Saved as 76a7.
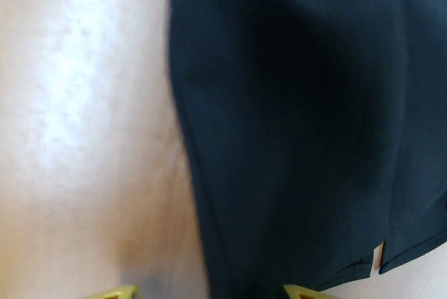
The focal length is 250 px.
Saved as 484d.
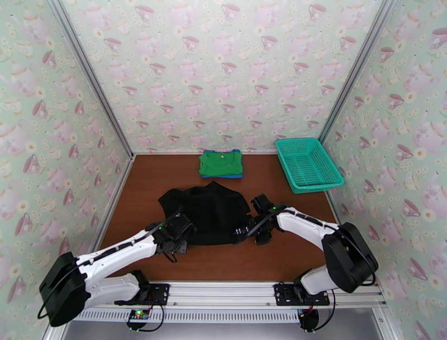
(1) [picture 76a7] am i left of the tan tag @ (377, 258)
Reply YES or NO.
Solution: YES.
